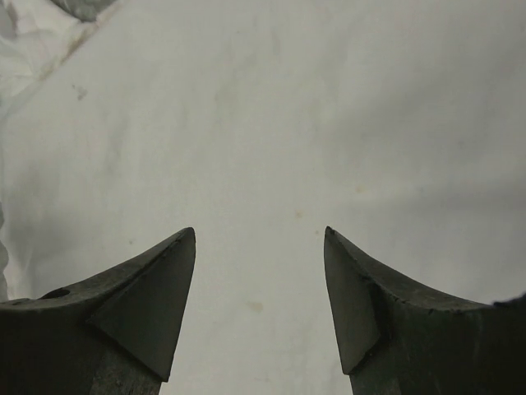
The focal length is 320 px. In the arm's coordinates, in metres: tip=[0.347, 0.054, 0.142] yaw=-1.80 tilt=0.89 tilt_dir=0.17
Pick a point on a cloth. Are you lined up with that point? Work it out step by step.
Cloth: pixel (256, 123)
Where the gripper would land, going straight down: (333, 207)
Error right in the image ≈ -0.069 m
Error up in the image ≈ 0.072 m
Image right, in the arm's axes = (cos(yaw), sin(yaw)) = (cos(-1.80), sin(-1.80)) = (-0.227, -0.974)
Image up, in the arm's axes = (-sin(yaw), cos(yaw)) = (0.974, -0.227)
Move = error right · image right + error up · image up = -0.069 · (-0.227, -0.974) + 0.072 · (0.974, -0.227) = (0.086, 0.051) m
Goal = tip + move = (0.347, 0.054) + (0.086, 0.051) = (0.433, 0.105) m
Length of the move = √(0.086² + 0.051²) = 0.100 m
Lined up (within 0.02 m)? 0.100 ≥ 0.02, so no
